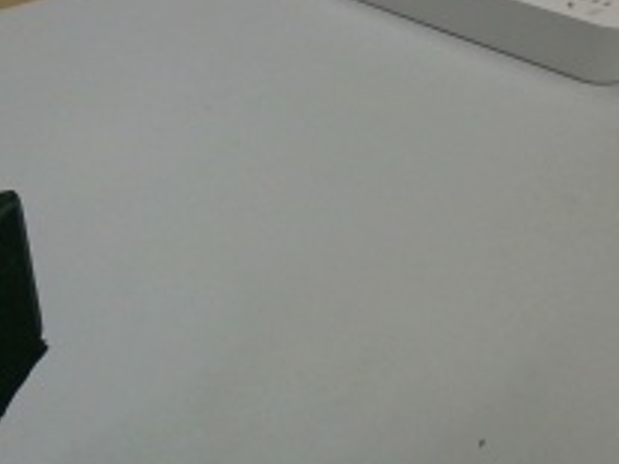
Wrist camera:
the point at (156, 417) depth from viewpoint (meters): 0.19
farther from lens, the point at (248, 13) or the point at (120, 209): point at (248, 13)
nearest to cam (the point at (376, 275)|the point at (412, 114)): point at (376, 275)
estimated 3D distance, the point at (120, 209) to the point at (248, 13) (meters): 0.21
nearer the camera, the point at (242, 182) or the point at (483, 295): point at (483, 295)
